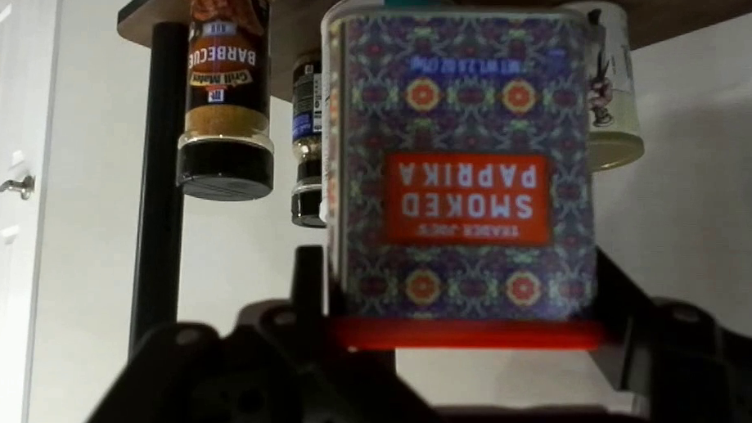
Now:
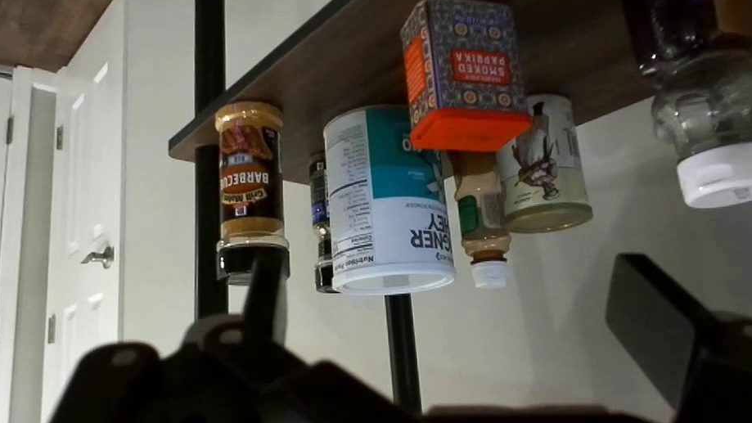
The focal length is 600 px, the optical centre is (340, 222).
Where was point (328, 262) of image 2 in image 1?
[312, 185]
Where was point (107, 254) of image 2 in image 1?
[27, 183]
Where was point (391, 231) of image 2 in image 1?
hidden
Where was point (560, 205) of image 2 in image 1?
[611, 135]
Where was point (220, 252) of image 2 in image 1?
[182, 149]
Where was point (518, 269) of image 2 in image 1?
hidden
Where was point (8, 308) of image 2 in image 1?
out of view
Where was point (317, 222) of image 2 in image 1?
[299, 138]
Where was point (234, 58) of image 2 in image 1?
out of view
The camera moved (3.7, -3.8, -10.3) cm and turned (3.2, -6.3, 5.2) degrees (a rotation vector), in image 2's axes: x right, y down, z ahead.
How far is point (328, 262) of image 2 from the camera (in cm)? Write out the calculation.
Same point in image 1: (312, 185)
Lens distortion: small
With the camera's turn undone = (312, 185) rotated by (-3.2, 6.3, -5.2) degrees = (376, 218)
Parallax in x = 376 - 328 = 48 px
Pixels from centre = 376 - 340 = 36 px
Depth = (focal length * move right - pixels from centre * move ahead) / parallax = (600 * 3.7 - 36 * (-10.3)) / 48 = (2220 - (-370.8)) / 48 = 2590.8 / 48 = 54.0 cm
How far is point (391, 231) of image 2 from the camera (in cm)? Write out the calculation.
Same point in image 1: hidden, so can't triangulate
Estimated depth ≈ 45.9 cm
